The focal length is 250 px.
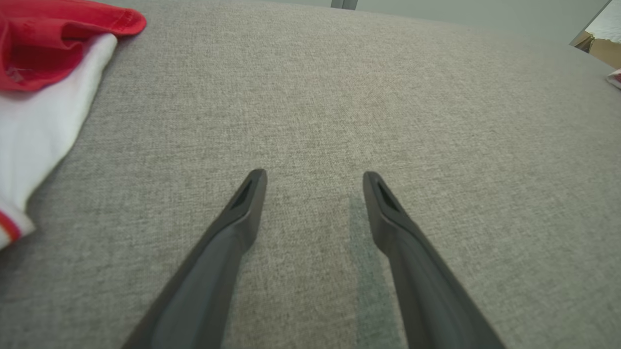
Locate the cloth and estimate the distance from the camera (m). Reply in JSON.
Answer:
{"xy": [38, 69], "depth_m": 0.102}

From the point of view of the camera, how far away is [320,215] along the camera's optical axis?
0.313 ft

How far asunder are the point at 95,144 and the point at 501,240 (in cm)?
17.5

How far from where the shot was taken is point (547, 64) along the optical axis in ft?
0.823

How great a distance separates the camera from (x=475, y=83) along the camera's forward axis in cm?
18.0

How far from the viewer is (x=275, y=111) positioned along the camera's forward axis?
0.122m

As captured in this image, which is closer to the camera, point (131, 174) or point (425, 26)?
point (131, 174)

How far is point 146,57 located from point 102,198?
0.090 meters

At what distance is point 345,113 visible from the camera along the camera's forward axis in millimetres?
131

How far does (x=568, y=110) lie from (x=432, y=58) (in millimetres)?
122

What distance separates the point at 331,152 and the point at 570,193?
13.8cm

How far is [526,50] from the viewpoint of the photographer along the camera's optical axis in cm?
26.5

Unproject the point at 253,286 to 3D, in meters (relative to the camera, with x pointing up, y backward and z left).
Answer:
(-0.036, -0.077, 0.018)

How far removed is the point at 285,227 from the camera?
0.090 metres

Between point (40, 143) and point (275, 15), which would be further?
point (275, 15)

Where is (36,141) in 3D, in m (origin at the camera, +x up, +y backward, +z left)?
(0.012, -0.084, 0.103)

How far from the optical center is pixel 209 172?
9.6 cm

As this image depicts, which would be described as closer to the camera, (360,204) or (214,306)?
(214,306)
